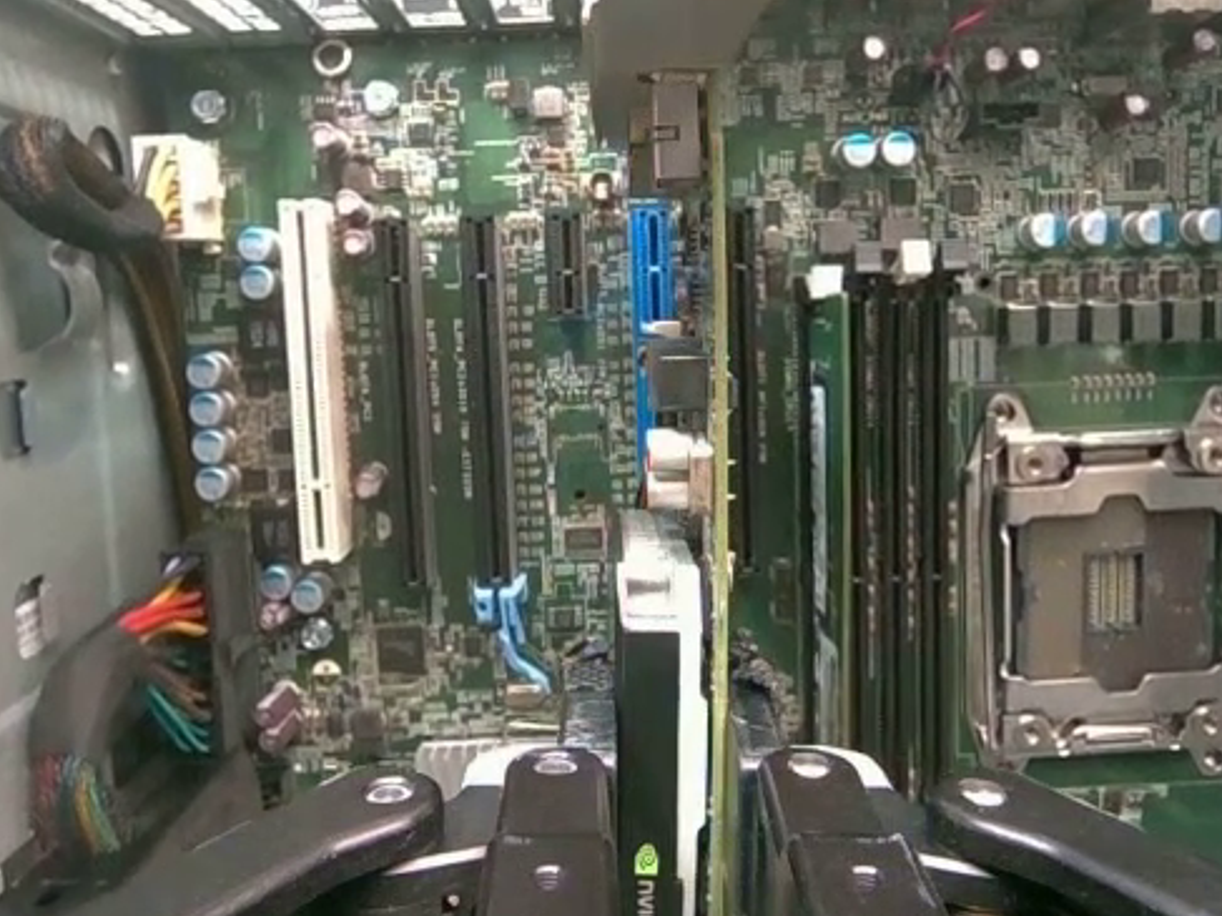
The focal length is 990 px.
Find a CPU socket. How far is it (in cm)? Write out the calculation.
Pixel: (1110, 540)
Opposite edges: (1111, 432), (1111, 751)
Size in the image = 751 - 432 = 319 px
Real size ≈ 8.3 cm
Depth = focal length · real size / size in the image = 990 · 8.3 / 319 = 25.8 cm
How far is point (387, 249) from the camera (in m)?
0.23
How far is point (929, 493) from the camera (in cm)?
24.6
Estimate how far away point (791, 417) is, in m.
0.25
